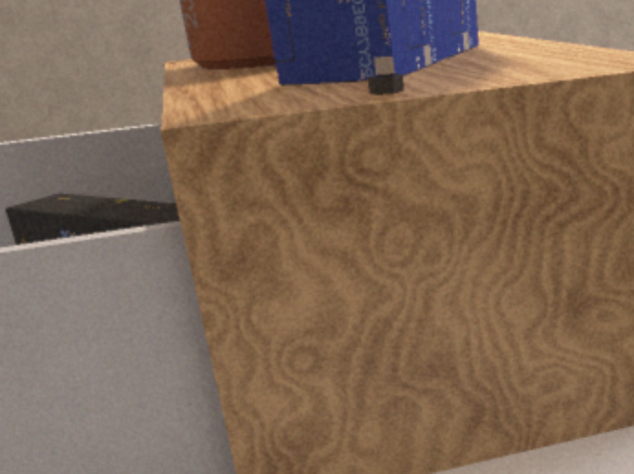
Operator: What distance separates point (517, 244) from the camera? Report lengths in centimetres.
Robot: 37.0
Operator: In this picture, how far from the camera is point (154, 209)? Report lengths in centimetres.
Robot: 54.2
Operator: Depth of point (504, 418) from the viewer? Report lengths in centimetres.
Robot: 39.0
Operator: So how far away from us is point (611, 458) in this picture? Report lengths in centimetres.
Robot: 37.8
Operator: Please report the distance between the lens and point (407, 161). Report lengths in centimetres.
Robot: 35.5
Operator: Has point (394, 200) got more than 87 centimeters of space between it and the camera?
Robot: No
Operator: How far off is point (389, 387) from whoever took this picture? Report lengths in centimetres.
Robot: 37.8
